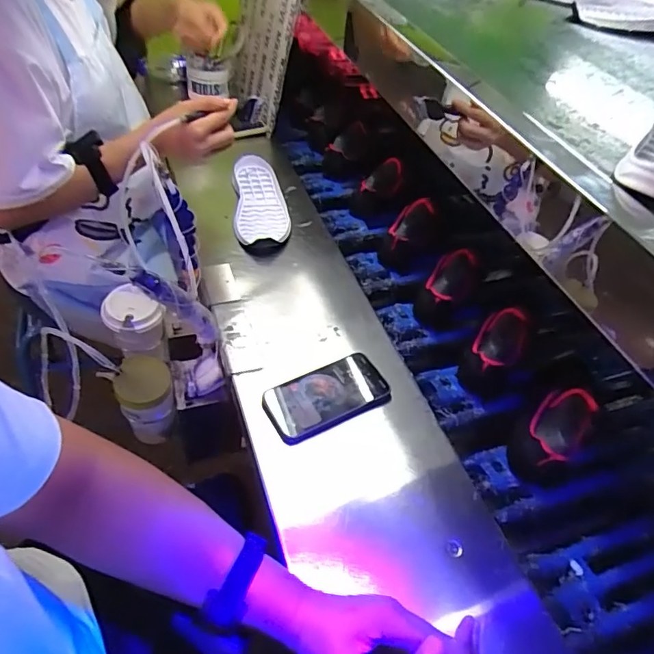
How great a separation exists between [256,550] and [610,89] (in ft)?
2.32

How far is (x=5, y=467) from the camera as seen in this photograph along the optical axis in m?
0.35

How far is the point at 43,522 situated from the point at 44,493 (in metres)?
0.03

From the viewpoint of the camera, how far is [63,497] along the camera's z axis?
0.42 m

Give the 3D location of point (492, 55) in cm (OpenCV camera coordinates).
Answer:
(37.2, -60.9, 113.6)

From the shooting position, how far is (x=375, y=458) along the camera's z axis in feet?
4.16

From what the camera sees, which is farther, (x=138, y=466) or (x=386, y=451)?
(x=386, y=451)

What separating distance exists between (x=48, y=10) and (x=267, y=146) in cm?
58.7

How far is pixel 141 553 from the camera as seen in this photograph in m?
0.43

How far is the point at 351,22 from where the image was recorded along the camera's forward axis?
2.981 ft

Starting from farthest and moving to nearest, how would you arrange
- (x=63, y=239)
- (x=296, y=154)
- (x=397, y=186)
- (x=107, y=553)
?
(x=296, y=154) > (x=397, y=186) > (x=63, y=239) > (x=107, y=553)

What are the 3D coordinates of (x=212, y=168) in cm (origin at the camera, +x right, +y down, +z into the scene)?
(-27.1, -37.5, 119.9)

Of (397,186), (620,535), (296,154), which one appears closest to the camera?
(620,535)

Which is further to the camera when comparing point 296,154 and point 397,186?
point 296,154

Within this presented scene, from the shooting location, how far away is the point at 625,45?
2.686 feet

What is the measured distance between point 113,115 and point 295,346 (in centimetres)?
47.0

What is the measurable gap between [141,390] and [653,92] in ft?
2.63

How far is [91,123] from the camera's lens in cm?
78.3

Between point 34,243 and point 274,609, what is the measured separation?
2.345 ft

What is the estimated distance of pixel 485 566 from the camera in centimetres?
57.1

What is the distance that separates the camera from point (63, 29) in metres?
0.69

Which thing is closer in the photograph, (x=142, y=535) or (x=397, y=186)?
(x=142, y=535)

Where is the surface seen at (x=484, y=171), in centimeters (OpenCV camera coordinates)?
(33.0, -32.7, 106.4)
